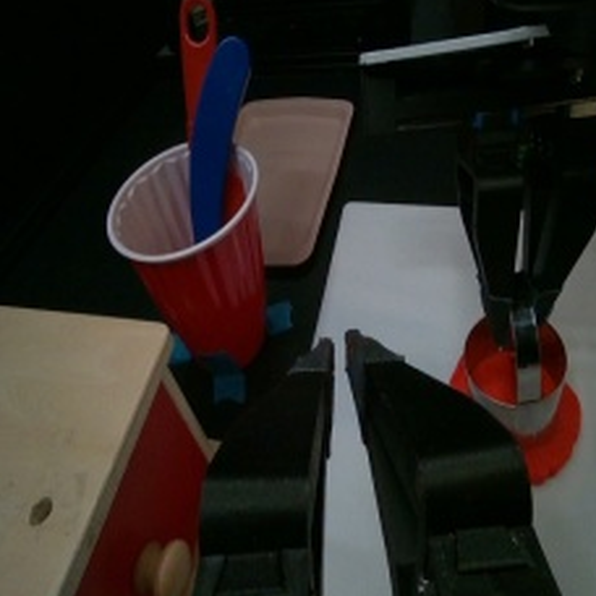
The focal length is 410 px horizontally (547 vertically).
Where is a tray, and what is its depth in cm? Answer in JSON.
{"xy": [307, 155], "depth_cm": 43.5}
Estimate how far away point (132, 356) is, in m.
0.186
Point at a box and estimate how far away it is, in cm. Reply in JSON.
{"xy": [77, 448], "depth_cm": 16.5}
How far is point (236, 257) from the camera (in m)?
0.242
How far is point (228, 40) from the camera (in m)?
0.251
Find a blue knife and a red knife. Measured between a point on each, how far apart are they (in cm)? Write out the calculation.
Blue knife: pixel (223, 121), depth: about 26.4 cm
Red knife: pixel (192, 30), depth: about 26.8 cm
Offset in the image plane: about 5.2 cm
Depth offset = 26.8 - 26.4 = 0.4 cm
Distance = sqrt(offset in the image plane^2 + depth offset^2) = sqrt(5.2^2 + 0.4^2) = 5.2 cm
